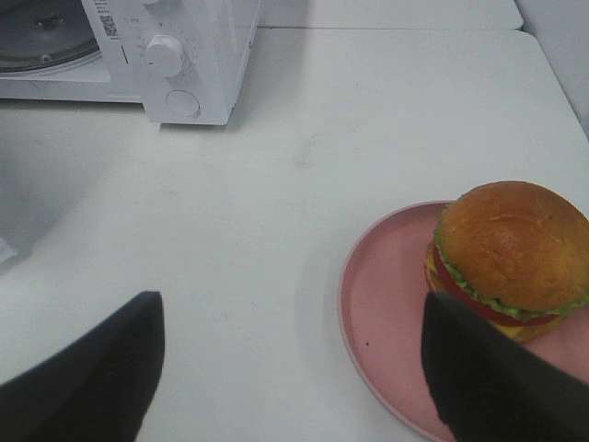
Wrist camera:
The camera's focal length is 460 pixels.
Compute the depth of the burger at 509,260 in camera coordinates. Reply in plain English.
The camera sees the burger at 509,260 at a depth of 12.1 inches.
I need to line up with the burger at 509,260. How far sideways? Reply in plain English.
Laterally, the burger at 509,260 lies away from the gripper tips by 5.7 inches right.
